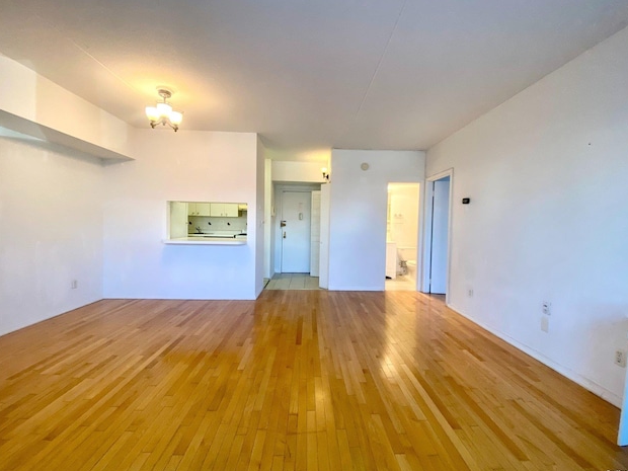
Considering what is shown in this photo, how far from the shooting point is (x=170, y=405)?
72.1 inches

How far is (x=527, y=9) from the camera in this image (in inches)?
66.4

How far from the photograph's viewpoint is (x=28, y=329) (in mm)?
3050

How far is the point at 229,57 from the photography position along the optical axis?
7.54 ft

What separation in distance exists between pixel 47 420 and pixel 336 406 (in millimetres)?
1819

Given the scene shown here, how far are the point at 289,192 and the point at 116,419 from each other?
227 inches

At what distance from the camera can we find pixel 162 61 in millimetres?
2382

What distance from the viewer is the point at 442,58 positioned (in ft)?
7.27

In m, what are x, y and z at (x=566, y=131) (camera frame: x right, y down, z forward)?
(2.21, -0.91, 2.26)

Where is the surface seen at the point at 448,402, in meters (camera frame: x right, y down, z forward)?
(0.96, 1.19, 1.87)

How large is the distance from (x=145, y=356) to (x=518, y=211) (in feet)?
13.2

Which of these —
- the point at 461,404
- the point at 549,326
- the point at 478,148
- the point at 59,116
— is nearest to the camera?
the point at 461,404

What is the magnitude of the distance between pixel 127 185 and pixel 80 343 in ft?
8.22

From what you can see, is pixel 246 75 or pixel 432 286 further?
pixel 432 286

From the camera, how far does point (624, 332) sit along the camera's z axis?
1814 millimetres

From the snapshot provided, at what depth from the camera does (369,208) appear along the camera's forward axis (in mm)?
5075

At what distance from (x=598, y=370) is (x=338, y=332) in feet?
7.17

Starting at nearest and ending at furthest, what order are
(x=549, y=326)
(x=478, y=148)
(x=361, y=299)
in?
(x=549, y=326) < (x=478, y=148) < (x=361, y=299)

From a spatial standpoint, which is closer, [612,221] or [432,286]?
[612,221]

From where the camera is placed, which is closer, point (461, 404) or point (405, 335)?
point (461, 404)

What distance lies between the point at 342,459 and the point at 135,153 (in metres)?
4.78

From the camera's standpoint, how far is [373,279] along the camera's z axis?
16.9 ft

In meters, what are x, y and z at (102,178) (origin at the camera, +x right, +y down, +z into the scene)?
(-3.33, -0.90, 4.22)
